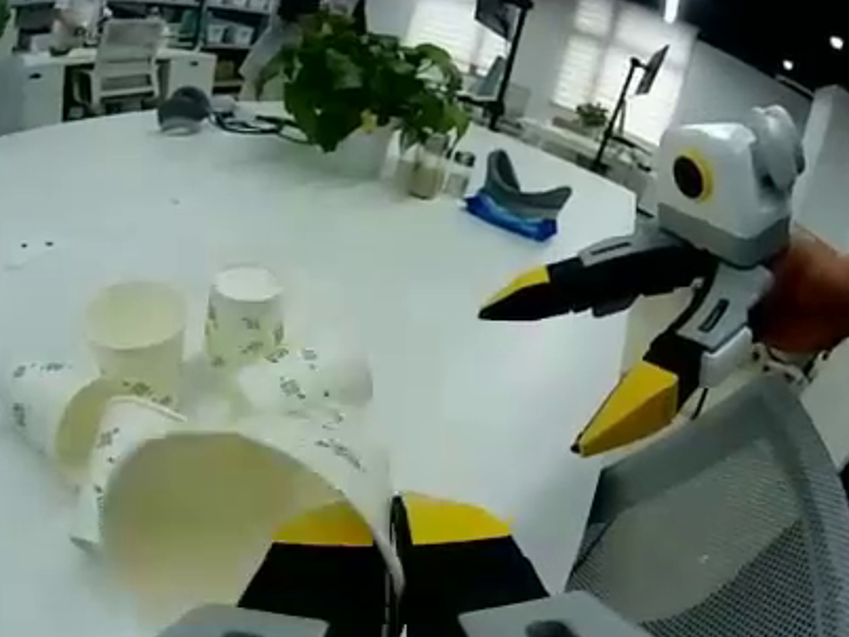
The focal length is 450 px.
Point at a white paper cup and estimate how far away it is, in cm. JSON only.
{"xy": [243, 323], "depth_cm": 30.6}
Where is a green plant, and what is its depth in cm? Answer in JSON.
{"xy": [352, 81], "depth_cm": 68.4}
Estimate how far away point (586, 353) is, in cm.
50.3
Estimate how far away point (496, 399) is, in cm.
40.0
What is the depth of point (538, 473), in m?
0.329
